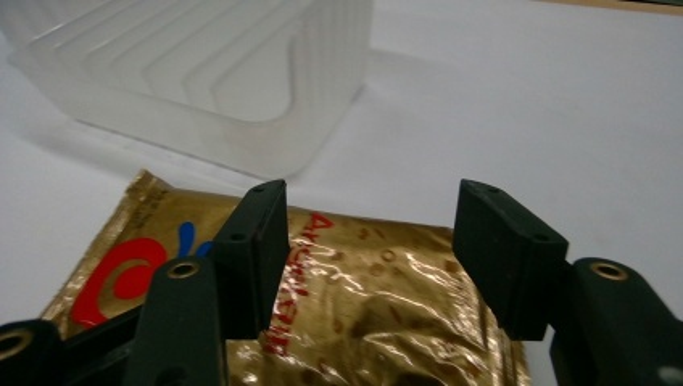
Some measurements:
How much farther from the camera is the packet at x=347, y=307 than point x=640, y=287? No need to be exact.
7 cm
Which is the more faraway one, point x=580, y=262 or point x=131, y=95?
point x=131, y=95
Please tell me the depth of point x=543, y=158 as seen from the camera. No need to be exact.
21 cm
